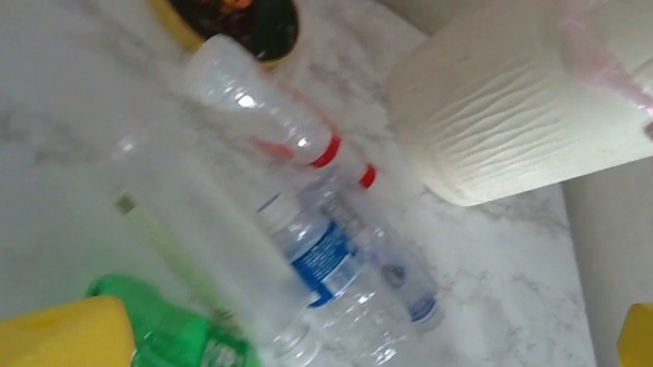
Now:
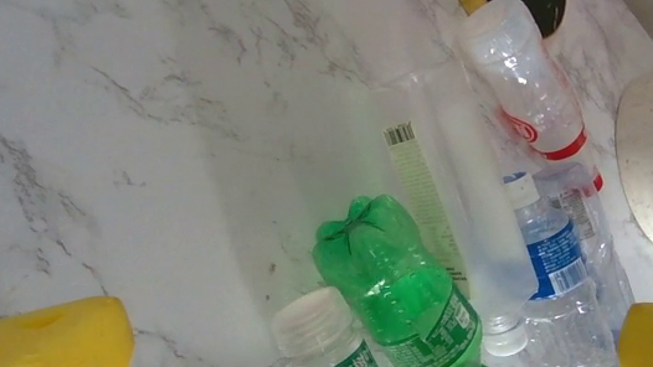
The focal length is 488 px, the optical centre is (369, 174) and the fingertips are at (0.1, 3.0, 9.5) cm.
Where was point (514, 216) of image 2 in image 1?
[270, 241]
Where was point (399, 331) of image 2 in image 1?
out of view
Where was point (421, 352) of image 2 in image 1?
out of view
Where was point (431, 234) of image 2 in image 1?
[189, 285]
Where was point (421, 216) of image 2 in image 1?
[175, 270]
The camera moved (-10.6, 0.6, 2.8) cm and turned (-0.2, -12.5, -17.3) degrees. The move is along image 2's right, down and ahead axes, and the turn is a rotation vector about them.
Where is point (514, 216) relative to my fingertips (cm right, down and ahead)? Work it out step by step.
Match in image 1: (270, 241)
Lens distortion: small
Corrected for the turn = (270, 241) rotated by (0.2, 12.5, 17.3) degrees = (362, 222)
Disparity in x = 362 - 514 = -152 px
Pixels from centre = 362 - 369 = -7 px
Depth = (focal length * move right - pixels from centre * move ahead) / disparity = (488 * (-10.6) - (-7) * 2.8) / (-152) = (-5172.8 - (-19.6)) / (-152) = -5153.2 / (-152) = 33.9 cm
Right of the camera = (x - centre x) * depth / focal length = (514 - 369) * 33.9 / 488 = 10.1 cm
Down from the camera = (y - centre y) * depth / focal length = (216 - 174) * 33.9 / 488 = 2.9 cm
From the fingertips = (right, down, depth) - fingertips = (10.1, 2.9, 33.9) - (0.1, 3.0, 9.5) = (10.0, -0.1, 24.4) cm
Between the fingers? no
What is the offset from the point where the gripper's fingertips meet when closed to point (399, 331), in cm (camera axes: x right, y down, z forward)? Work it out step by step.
Match in image 1: out of view, so can't triangulate
Depth ~ 27.1 cm
Right of the camera = (x - centre x) * depth / focal length = (399 - 369) * 27.1 / 488 = 1.7 cm
Down from the camera = (y - centre y) * depth / focal length = (331 - 174) * 27.1 / 488 = 8.7 cm
From the fingertips = (right, down, depth) - fingertips = (1.7, 8.7, 27.1) - (0.1, 3.0, 9.5) = (1.6, 5.7, 17.6) cm
Between the fingers? no
